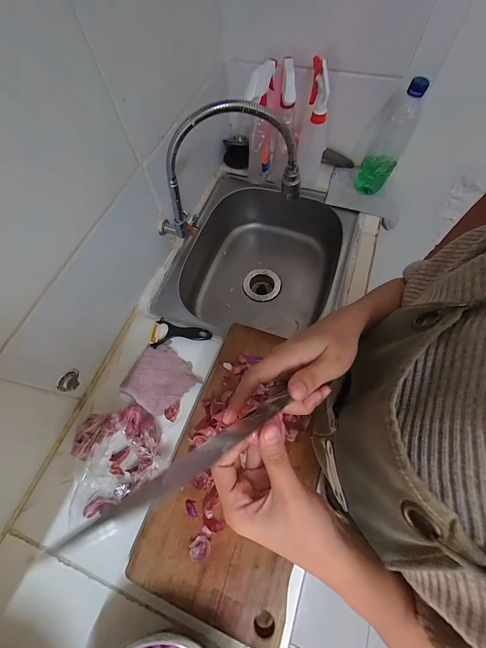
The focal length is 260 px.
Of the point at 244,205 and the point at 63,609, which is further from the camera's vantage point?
the point at 244,205

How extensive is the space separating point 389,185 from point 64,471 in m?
0.926

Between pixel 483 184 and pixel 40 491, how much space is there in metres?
1.180

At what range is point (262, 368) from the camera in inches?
8.64

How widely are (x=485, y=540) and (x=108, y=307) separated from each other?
780 millimetres

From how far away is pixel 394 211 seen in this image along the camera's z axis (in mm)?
739

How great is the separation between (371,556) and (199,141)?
0.844 meters

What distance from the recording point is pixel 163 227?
57.5cm

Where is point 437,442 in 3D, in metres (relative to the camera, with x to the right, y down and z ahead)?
(0.144, 0.088, 0.194)

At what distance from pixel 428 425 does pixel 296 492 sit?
116mm

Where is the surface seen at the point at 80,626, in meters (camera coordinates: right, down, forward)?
(-0.221, 0.412, 0.358)

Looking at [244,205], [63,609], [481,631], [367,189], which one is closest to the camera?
[481,631]

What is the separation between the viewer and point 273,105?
2.064ft

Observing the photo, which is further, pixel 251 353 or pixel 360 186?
pixel 360 186

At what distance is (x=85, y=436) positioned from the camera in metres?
0.426

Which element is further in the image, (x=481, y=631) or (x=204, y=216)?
(x=204, y=216)

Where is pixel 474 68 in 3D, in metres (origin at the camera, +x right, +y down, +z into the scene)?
(0.401, -0.442, 0.455)

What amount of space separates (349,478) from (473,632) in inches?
4.06

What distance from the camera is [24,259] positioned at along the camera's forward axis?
2.109ft

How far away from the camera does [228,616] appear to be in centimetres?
34.9

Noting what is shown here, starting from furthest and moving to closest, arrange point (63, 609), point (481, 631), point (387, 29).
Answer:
point (387, 29)
point (63, 609)
point (481, 631)

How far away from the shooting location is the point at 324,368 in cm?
21.8

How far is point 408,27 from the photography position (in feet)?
1.553
